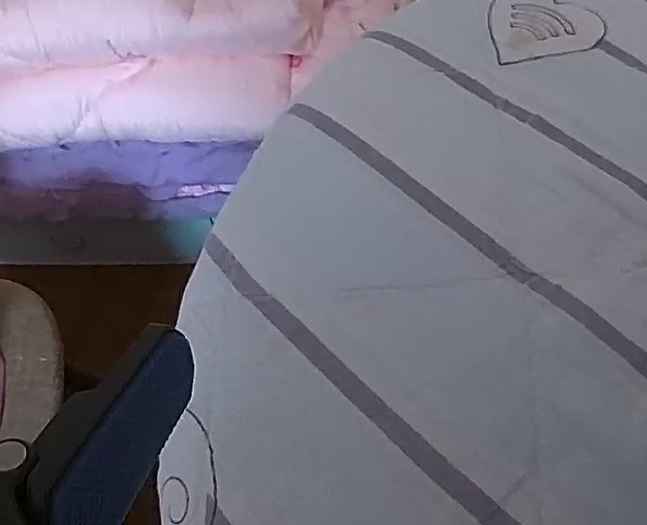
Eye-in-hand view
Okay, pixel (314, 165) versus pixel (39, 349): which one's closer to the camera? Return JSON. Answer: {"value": "pixel (314, 165)"}
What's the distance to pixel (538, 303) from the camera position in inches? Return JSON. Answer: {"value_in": 7.3}
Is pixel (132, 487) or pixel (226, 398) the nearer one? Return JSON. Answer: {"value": "pixel (132, 487)"}
